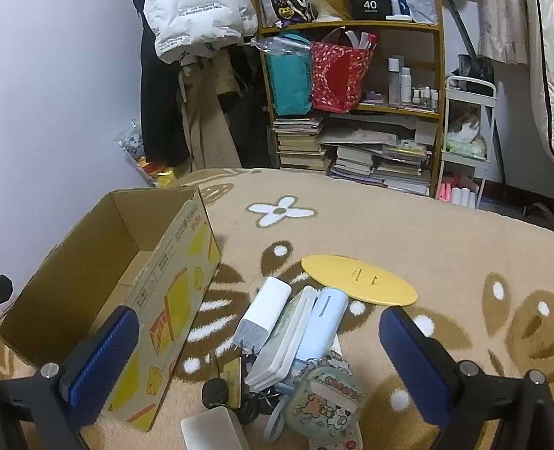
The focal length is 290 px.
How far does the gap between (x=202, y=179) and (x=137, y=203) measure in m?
0.30

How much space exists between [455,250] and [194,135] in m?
1.07

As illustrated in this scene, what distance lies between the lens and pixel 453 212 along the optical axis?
0.40m

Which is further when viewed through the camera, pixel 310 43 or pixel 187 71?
pixel 187 71

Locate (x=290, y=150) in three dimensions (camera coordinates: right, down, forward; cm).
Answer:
(5.8, -30.8, 115.8)

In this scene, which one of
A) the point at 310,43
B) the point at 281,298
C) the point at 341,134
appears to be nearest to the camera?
the point at 281,298

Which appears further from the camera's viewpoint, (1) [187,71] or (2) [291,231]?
(1) [187,71]

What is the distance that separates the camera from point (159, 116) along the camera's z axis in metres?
1.00

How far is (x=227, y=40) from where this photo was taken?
774 millimetres

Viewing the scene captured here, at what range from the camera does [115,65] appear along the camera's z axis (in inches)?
37.98

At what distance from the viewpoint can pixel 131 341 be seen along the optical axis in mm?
90

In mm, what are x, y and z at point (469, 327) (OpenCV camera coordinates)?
(208, 108, 240)

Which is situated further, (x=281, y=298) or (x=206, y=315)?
(x=206, y=315)

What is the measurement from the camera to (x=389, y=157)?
3.370 feet

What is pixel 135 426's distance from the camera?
0.594 feet

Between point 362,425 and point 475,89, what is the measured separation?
1.00 m

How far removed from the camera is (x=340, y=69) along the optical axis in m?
0.84

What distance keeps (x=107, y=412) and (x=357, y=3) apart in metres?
1.16

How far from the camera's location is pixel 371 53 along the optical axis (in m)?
0.80

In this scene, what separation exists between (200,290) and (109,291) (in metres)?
0.15

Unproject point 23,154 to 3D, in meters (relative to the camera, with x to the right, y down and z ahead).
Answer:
(-0.955, -0.274, 0.735)

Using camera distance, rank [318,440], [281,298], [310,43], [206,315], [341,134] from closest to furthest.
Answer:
1. [318,440]
2. [281,298]
3. [206,315]
4. [310,43]
5. [341,134]

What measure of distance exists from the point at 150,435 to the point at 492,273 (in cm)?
42.5
